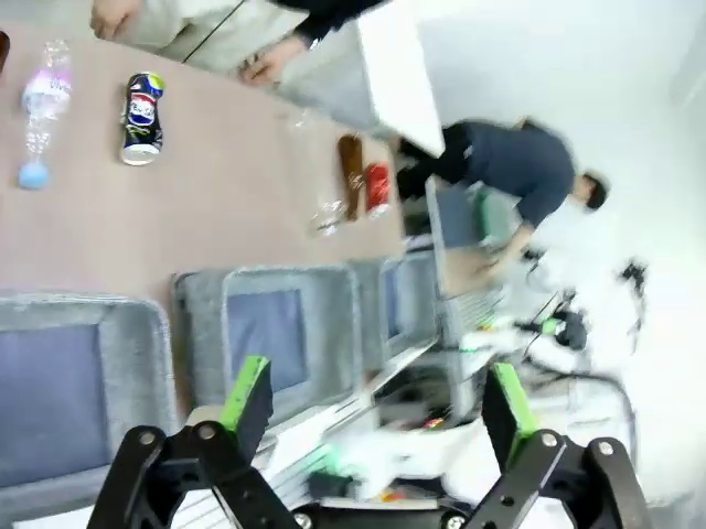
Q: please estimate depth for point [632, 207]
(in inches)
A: 100.9
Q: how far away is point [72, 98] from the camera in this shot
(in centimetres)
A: 36.7
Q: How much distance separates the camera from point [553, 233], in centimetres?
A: 294.7
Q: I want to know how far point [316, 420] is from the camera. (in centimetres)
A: 55.5
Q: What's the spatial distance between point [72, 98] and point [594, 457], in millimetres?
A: 554
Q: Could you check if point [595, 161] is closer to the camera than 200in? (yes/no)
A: Yes
